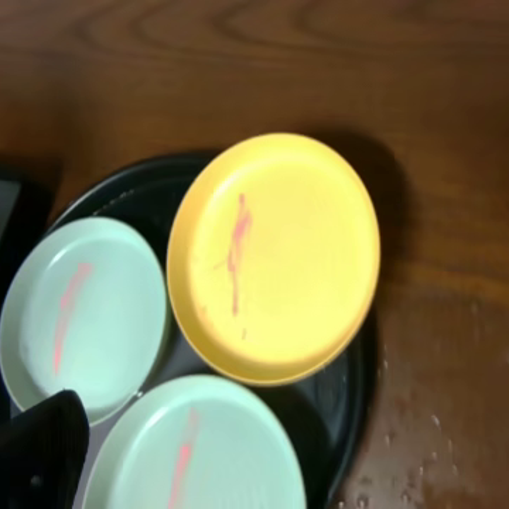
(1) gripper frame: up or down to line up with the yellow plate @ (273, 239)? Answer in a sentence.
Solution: In gripper coordinates, the vertical direction toward the yellow plate @ (273, 239) is down.
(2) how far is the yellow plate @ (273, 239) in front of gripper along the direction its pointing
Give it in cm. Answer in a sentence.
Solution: The along-axis distance from the fingertips to the yellow plate @ (273, 239) works out to 27 cm.
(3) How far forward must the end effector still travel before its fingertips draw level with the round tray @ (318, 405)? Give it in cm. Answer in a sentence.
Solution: Measured along the approach axis, the fingertips are short of the round tray @ (318, 405) by 19 cm.
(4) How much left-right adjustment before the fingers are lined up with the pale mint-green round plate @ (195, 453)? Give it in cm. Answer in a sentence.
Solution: Lining my fingers up with the pale mint-green round plate @ (195, 453) takes a sideways move of 8 cm left.
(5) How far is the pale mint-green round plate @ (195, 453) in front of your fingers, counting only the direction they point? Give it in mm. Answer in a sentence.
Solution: The pale mint-green round plate @ (195, 453) lies ahead of the gripper tips, along the gripper axis, by 186 mm.
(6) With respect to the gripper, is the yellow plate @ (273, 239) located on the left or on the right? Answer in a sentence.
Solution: The lateral correction needed for the yellow plate @ (273, 239) is to the left.
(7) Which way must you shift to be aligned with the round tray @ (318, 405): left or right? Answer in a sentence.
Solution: The side of the gripper that the round tray @ (318, 405) is on is the right.
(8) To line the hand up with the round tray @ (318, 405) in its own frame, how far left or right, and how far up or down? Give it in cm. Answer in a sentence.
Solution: The sideways and vertical offset from the gripper's axis to the round tray @ (318, 405) is 1 cm right and 17 cm down.
